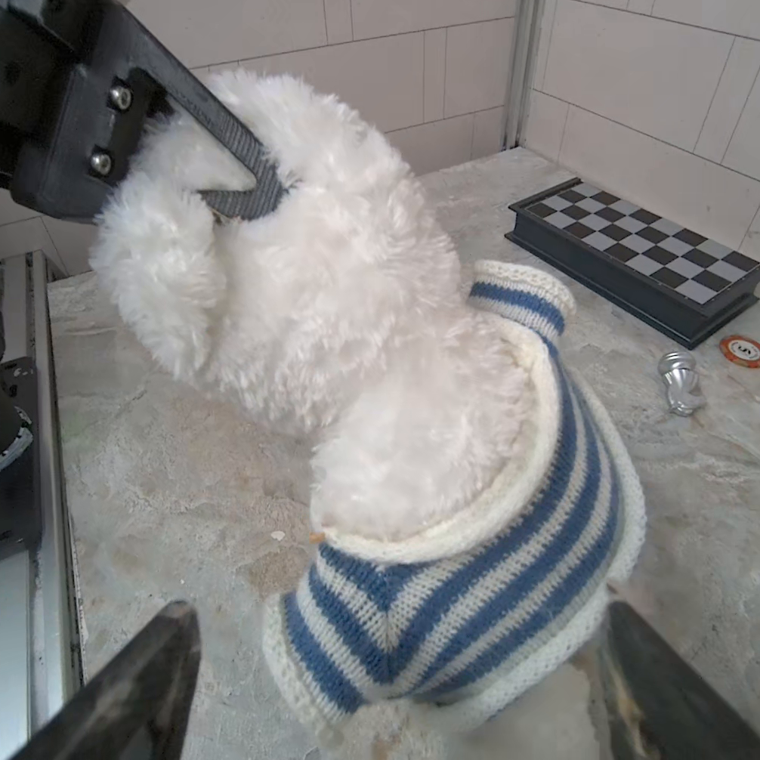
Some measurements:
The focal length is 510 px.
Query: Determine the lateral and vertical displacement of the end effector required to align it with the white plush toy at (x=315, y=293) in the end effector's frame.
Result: Left 0.8 inches, up 1.0 inches
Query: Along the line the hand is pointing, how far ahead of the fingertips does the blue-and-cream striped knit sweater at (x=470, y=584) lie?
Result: 1.9 inches
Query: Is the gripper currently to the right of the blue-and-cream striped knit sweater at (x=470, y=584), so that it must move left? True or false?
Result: False
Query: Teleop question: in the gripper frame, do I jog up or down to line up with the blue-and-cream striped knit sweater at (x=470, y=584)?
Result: Down
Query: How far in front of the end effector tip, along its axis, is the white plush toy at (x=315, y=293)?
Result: 3.7 inches
